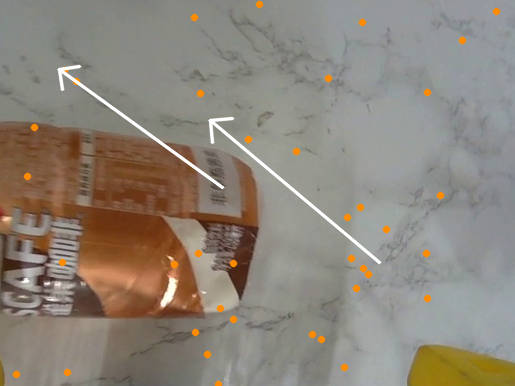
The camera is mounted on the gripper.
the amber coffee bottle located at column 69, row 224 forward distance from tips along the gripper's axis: 2.3cm
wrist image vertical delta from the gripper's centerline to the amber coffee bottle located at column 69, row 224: Up 2.4cm
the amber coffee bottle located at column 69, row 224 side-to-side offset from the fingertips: Left 3.5cm
